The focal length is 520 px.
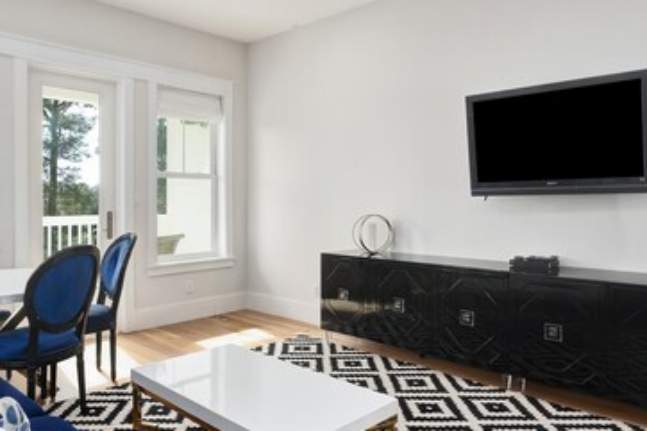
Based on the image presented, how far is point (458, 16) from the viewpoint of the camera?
3.98 meters

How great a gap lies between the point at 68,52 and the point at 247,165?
2.07 meters

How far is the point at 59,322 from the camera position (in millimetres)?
2758

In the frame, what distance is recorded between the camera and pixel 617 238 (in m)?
3.24

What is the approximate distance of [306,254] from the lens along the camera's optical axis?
16.8 ft

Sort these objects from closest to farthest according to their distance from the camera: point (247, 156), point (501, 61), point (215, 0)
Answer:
point (501, 61)
point (215, 0)
point (247, 156)

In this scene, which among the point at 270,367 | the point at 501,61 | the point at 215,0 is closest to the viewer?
the point at 270,367

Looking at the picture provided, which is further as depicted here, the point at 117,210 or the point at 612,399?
the point at 117,210

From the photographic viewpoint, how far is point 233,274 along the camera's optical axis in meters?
5.60

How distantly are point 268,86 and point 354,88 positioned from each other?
3.82ft

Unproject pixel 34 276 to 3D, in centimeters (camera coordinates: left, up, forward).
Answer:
(143, -30, 261)

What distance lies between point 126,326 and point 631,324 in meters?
3.92

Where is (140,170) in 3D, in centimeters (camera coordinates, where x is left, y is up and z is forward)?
(166, 41, 477)

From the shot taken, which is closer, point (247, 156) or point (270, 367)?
point (270, 367)

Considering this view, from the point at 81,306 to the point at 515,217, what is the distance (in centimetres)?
283

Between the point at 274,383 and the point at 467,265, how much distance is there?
1.79 m

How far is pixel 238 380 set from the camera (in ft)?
7.58

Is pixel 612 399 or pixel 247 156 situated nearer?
pixel 612 399

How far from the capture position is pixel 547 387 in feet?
10.9

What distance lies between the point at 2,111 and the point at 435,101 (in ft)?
10.8

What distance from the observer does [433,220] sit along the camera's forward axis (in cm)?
415

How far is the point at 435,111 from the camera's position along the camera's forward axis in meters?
4.12

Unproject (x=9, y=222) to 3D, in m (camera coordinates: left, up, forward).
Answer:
(2.39, -0.05, 4.01)
